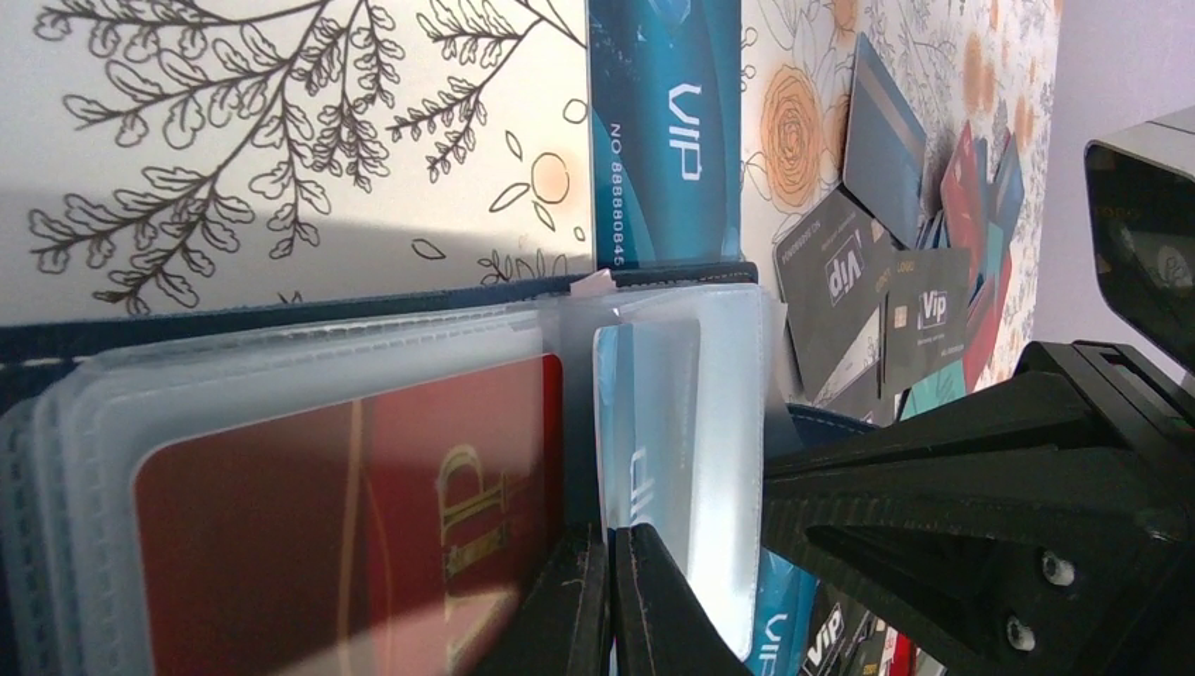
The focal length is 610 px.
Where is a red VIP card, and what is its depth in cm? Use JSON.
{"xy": [350, 521], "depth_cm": 6.1}
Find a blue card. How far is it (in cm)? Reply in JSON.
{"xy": [885, 134], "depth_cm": 22.2}
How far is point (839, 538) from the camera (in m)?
0.151
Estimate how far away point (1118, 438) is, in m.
0.128
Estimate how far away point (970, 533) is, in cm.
12.6
